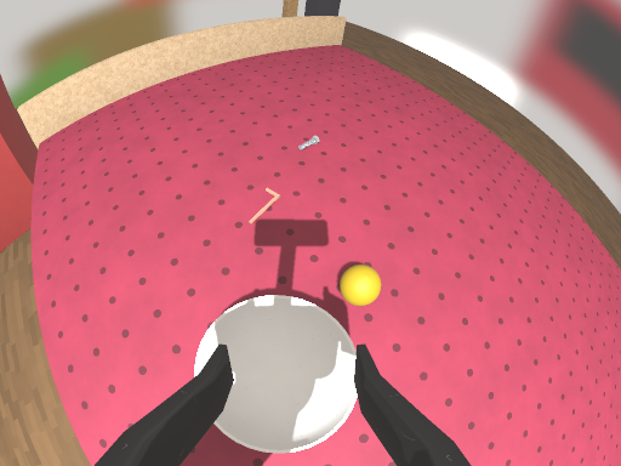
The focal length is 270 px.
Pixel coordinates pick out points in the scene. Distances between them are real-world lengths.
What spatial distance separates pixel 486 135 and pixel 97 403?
0.892 meters

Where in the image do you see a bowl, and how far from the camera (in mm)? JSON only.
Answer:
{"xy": [283, 373], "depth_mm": 227}

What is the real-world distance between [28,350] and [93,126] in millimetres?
1191

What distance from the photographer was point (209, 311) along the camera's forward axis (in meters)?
0.256

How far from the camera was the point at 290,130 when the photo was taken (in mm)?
444

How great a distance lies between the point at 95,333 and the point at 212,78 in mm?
593

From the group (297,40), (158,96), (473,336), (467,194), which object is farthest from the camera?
(297,40)

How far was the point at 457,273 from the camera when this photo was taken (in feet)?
1.036

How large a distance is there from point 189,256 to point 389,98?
56.1 centimetres

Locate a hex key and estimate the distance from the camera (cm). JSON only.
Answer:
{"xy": [263, 209], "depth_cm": 33.3}

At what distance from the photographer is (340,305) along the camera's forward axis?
0.278m

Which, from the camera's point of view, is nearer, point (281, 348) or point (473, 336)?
point (281, 348)

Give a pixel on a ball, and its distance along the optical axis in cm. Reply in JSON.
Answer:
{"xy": [360, 285], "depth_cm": 24.9}

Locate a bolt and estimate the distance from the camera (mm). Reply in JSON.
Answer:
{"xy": [311, 142], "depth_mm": 416}

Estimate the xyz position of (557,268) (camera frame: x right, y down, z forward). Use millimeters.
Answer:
(452, 66, 343)

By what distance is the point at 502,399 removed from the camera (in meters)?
0.220

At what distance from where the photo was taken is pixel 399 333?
0.870 ft

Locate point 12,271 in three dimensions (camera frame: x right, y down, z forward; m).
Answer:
(-1.716, 0.220, 0.849)

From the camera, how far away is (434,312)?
28.2 centimetres

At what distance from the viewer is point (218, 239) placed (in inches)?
12.03

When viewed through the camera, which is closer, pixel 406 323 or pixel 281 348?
pixel 281 348
